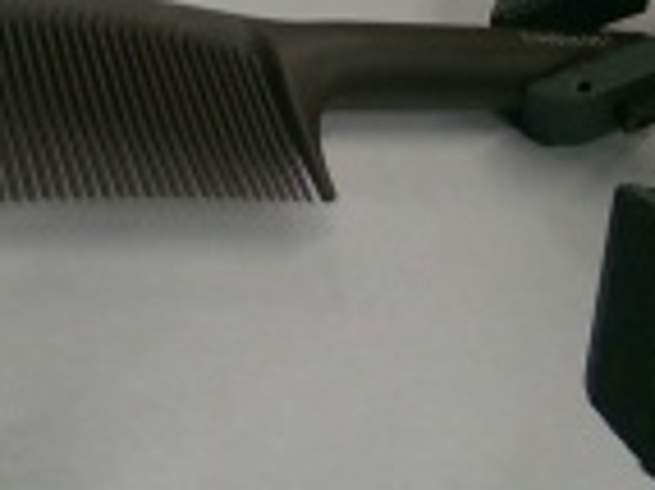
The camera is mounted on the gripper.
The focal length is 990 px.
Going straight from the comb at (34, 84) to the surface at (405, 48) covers eight centimetres.
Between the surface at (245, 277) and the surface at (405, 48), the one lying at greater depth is the surface at (405, 48).
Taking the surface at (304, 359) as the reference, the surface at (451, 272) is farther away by three centimetres.
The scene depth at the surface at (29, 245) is seventeen centimetres.
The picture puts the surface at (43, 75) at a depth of eighteen centimetres.
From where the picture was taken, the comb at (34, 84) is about seventeen centimetres away.
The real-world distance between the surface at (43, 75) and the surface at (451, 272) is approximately nine centimetres.
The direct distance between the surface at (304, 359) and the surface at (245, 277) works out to two centimetres.
